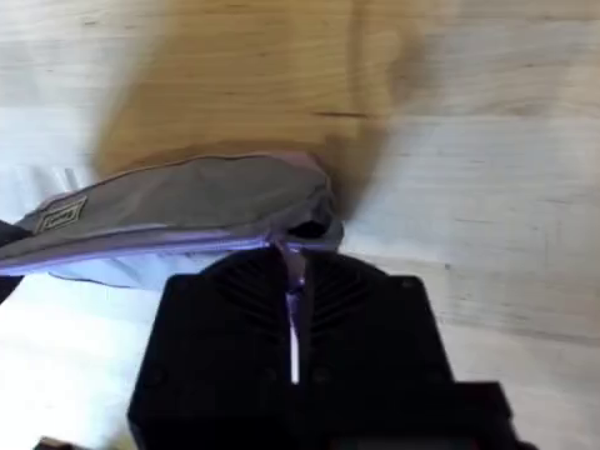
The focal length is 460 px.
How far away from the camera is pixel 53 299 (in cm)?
40.5

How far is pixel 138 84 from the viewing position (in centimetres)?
29.9

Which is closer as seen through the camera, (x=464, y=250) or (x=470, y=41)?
(x=470, y=41)

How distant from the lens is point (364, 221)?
0.292 meters

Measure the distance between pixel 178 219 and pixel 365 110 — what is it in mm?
124

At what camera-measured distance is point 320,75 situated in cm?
26.5

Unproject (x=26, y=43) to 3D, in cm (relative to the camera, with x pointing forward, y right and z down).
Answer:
(31.0, -18.9, -12.6)

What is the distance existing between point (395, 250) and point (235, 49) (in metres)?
0.159

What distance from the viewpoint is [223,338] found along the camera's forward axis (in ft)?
0.406

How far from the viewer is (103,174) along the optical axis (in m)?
0.335

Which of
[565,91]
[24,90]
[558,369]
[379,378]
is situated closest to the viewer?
[379,378]

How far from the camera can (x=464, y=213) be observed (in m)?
0.272

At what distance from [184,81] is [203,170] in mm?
65

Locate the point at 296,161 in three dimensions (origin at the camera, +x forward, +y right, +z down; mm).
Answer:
(276, -2, -38)

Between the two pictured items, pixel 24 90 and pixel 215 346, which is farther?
pixel 24 90

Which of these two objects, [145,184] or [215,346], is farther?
[145,184]

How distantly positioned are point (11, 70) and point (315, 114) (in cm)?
22.6

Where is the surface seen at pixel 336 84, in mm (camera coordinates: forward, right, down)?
(264, 21, -81)

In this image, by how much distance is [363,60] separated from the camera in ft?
0.836

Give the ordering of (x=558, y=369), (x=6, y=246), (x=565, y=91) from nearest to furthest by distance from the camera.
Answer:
(x=565, y=91) < (x=6, y=246) < (x=558, y=369)

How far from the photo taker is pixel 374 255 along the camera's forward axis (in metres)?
0.300

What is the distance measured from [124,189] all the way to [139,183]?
0.010 meters

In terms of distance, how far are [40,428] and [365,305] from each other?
0.511m
